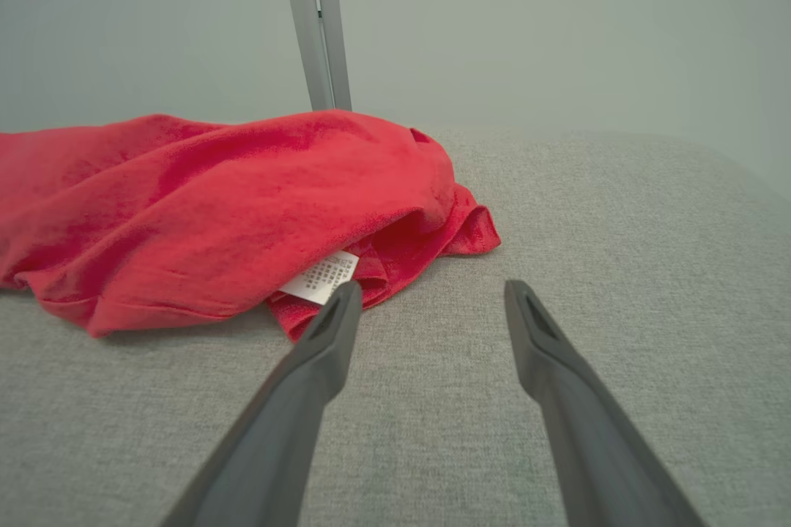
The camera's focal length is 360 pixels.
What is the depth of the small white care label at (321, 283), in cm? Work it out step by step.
True size ≈ 3.1 cm
Edge pixels: (300, 297), (358, 259)
Size in the image = sqrt((358 - 300)^2 + (297 - 259)^2) = 69 px
Distance from the camera = focal length * true size / size in the image = 360 * 3.1 / 69 = 16.2 cm
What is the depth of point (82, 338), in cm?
16.7
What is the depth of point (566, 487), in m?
0.065
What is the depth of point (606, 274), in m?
0.207
